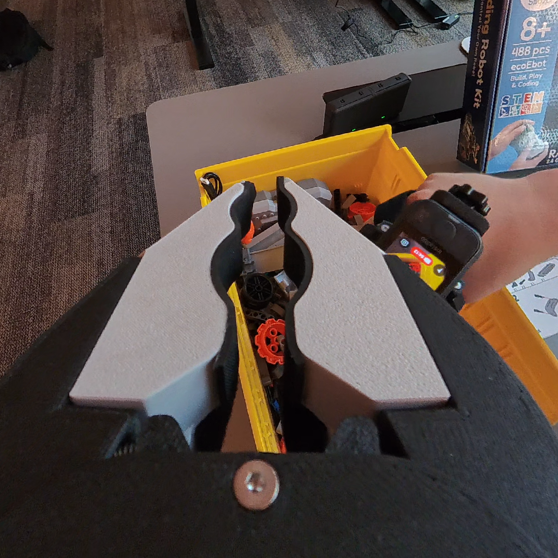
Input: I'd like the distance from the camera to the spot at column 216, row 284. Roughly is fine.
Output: approx. 0.09 meters
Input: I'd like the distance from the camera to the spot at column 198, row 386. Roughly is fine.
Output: approx. 0.07 meters
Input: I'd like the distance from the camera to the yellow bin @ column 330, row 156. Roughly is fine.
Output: approx. 0.40 meters
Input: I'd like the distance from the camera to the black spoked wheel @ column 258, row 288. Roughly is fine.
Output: approx. 0.37 meters
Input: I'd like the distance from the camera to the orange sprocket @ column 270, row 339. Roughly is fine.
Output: approx. 0.36 meters
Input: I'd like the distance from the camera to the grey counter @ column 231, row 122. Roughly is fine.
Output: approx. 0.54 meters
